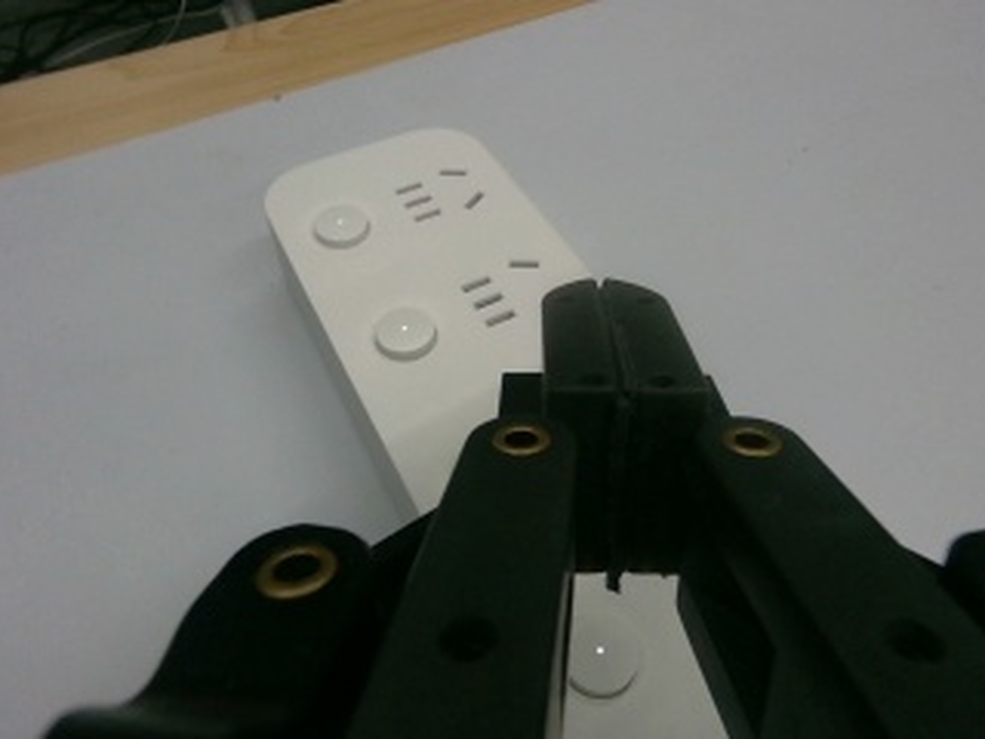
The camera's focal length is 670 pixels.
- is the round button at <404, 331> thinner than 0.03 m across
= Yes.
